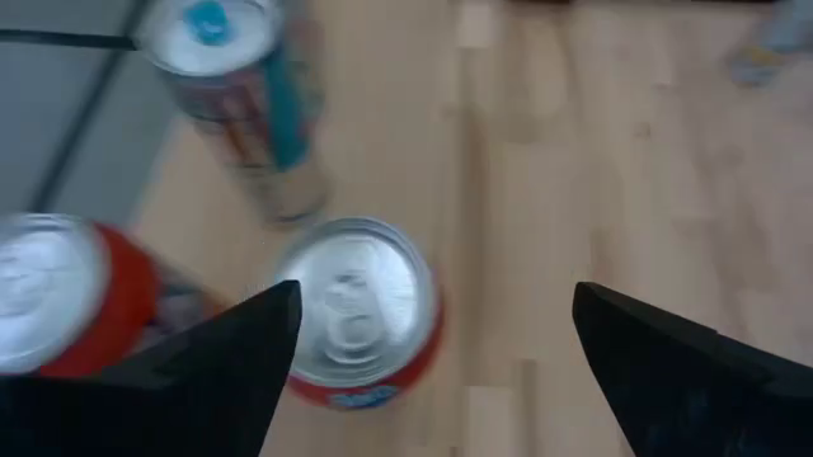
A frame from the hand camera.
Is the blue-and-white can at x=212, y=42 closer to the image's left edge than to its right edge?
Yes
If this photo were turned upside down, which would then appear higher in it: the red cylindrical Fanta can at x=94, y=302 or the blue-and-white can at x=212, y=42?
The red cylindrical Fanta can
After a pan to centre the red cylindrical Fanta can at x=94, y=302 that stops halfway, on which side of centre does the red cylindrical Fanta can at x=94, y=302 remain, left or right?
Left
